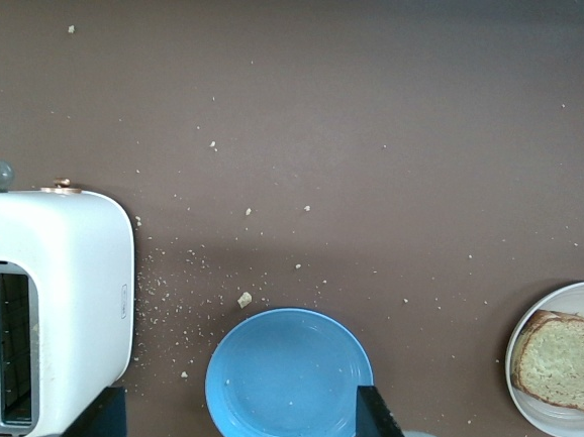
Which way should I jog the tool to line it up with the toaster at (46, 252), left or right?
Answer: The lateral correction needed for the toaster at (46, 252) is to the left.
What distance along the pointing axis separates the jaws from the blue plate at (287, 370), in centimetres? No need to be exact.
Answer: Projected onto the approach axis, the distance from the fingertips to the blue plate at (287, 370) comes to 30 centimetres.
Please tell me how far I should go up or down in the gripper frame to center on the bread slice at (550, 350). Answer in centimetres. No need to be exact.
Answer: The gripper's vertical error to the bread slice at (550, 350), expressed in its own frame, is 8 centimetres down.
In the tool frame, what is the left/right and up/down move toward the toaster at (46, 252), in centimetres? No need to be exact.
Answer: Aligning the claw with the toaster at (46, 252) in gripper coordinates takes 16 centimetres to the left and 5 centimetres up.
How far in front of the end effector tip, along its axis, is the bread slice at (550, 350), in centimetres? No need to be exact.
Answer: The approach-axis offset between the TCP and the bread slice at (550, 350) is 28 centimetres.
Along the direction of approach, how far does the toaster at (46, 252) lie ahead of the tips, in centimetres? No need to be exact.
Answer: The gripper's remaining advance to be level with the toaster at (46, 252) is 14 centimetres.
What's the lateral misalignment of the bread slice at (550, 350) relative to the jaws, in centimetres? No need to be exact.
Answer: I need to move sideways to line up with the bread slice at (550, 350), and the move is 34 centimetres to the right.
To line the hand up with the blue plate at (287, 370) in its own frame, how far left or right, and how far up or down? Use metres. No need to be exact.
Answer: To center the blue plate at (287, 370) on the tool axis, the gripper moves 0.03 metres to the right and 0.12 metres down.
